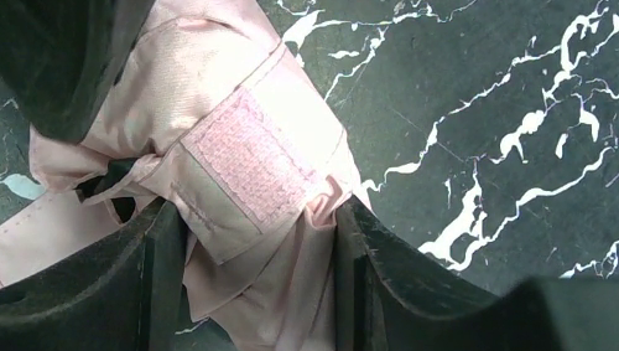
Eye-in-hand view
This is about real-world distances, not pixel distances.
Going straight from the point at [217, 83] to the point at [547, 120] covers 17.3 centimeters.
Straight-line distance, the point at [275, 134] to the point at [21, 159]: 8.6 centimeters.
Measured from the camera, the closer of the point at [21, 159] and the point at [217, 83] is the point at [217, 83].
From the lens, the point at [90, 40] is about 8.1 centimeters away.
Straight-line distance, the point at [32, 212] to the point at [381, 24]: 13.8 centimeters.
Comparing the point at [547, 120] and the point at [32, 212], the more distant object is the point at [547, 120].
